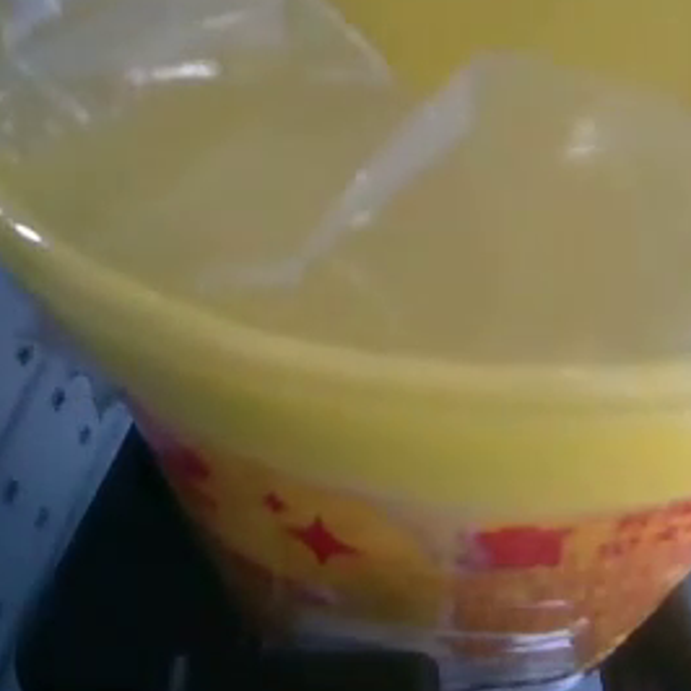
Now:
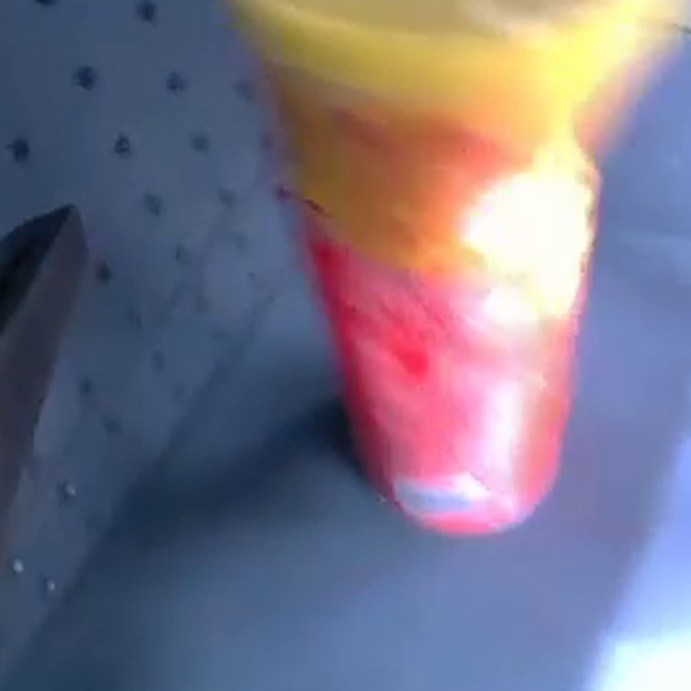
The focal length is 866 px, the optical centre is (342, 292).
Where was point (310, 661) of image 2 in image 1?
out of view
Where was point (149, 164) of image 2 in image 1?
out of view
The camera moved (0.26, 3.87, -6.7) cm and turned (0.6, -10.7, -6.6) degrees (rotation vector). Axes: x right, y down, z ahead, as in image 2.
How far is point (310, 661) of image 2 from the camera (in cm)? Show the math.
Match in image 1: out of view, so can't triangulate
Depth ≈ 25.6 cm
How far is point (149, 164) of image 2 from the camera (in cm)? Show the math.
Match in image 1: out of view, so can't triangulate
Depth ≈ 22.7 cm
